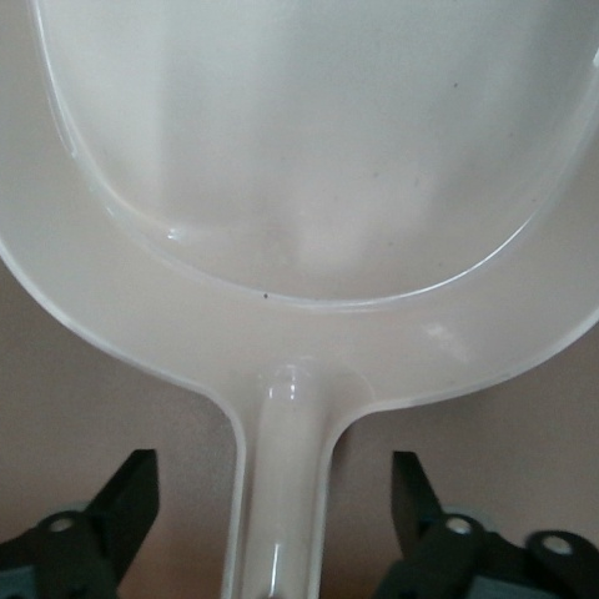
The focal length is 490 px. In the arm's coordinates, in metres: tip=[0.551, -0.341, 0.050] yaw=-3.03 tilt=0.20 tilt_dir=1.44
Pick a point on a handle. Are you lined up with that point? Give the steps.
Handle: at (282, 499)
Going straight down, the gripper lands at: (274, 487)
Gap right in the picture ≈ 0.004 m
Gap up in the picture ≈ -0.002 m
Picture right, in the arm's axes = (cos(yaw), sin(yaw)) = (cos(-3.03), sin(-3.03)) = (-0.994, -0.111)
Picture up, in the arm's axes = (-sin(yaw), cos(yaw)) = (0.111, -0.994)
Move = gap right × picture right + gap up × picture up = 0.004 × (-0.994, -0.111) + (-0.002) × (0.111, -0.994) = (-0.004, 0.002) m
New position = tip + move = (0.551, -0.341) + (-0.004, 0.002) = (0.547, -0.339) m
Distance to move = √((-0.004)² + 0.002²) = 0.004 m
Lined up (within 0.02 m)? 0.004 < 0.02, so yes
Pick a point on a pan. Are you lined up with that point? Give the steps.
Pan: at (326, 150)
Going straight down, the gripper lands at: (274, 487)
Gap right in the picture ≈ 0.018 m
Gap up in the picture ≈ 0.111 m
Picture right, in the arm's axes = (cos(yaw), sin(yaw)) = (cos(-3.03), sin(-3.03)) = (-0.994, -0.111)
Picture up, in the arm's axes = (-sin(yaw), cos(yaw)) = (0.111, -0.994)
Move = gap right × picture right + gap up × picture up = 0.018 × (-0.994, -0.111) + 0.111 × (0.111, -0.994) = (-0.006, -0.112) m
New position = tip + move = (0.551, -0.341) + (-0.006, -0.112) = (0.545, -0.453) m
Distance to move = √((-0.006)² + (-0.112)²) = 0.112 m
Lined up (within 0.02 m)? 0.112 ≥ 0.02, so no
